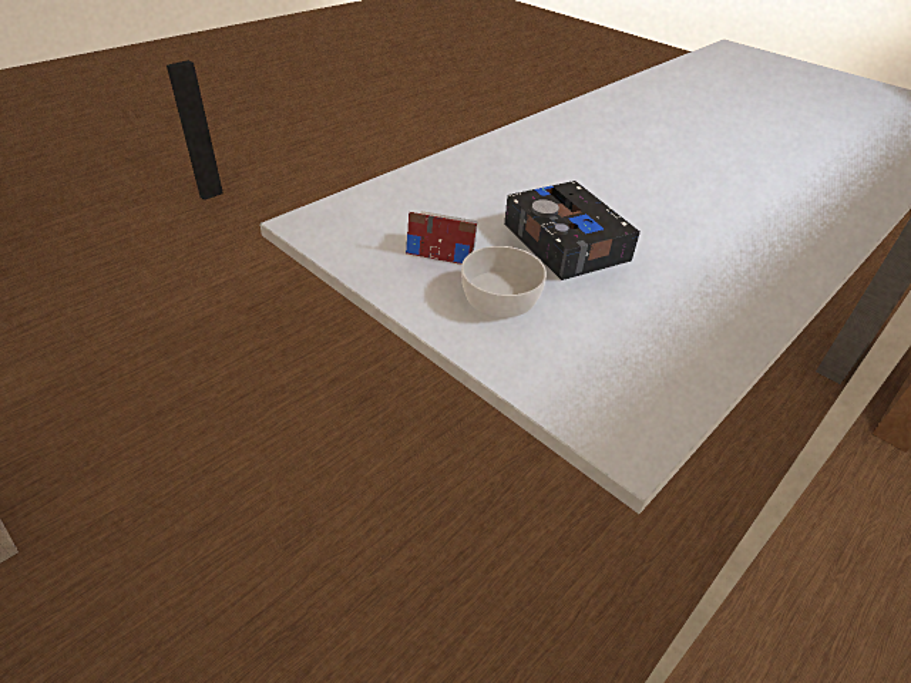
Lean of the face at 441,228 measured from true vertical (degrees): 15 degrees
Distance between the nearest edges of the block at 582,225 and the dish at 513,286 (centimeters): 5 cm
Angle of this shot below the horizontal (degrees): 42 degrees
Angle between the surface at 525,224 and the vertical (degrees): 1 degree
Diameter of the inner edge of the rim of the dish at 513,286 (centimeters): 14 cm
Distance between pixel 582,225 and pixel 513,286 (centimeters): 18 cm
